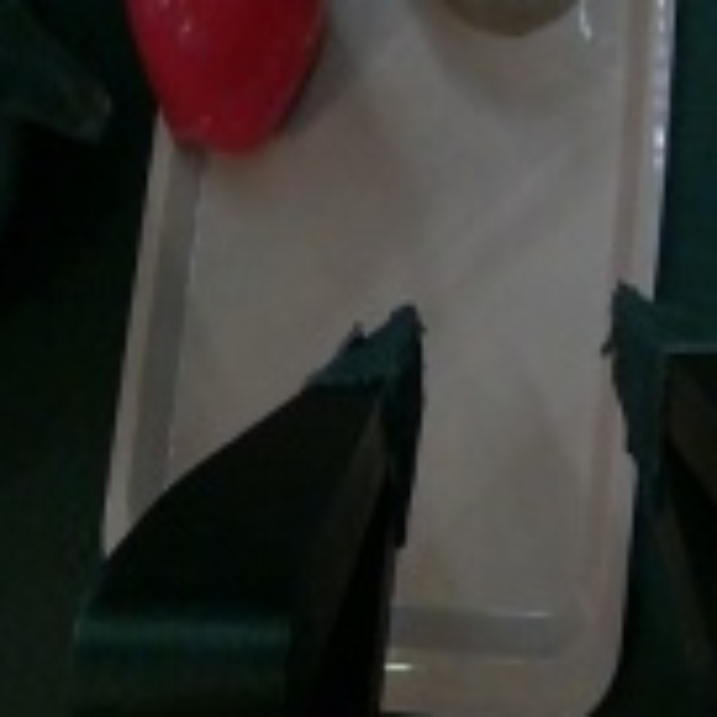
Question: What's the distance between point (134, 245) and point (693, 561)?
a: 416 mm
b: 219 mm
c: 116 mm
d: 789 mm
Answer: b

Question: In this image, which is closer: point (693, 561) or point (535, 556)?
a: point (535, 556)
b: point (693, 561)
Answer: b

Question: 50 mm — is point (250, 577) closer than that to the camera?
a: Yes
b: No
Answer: b

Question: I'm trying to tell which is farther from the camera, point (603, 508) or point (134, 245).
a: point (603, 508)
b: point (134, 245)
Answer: b

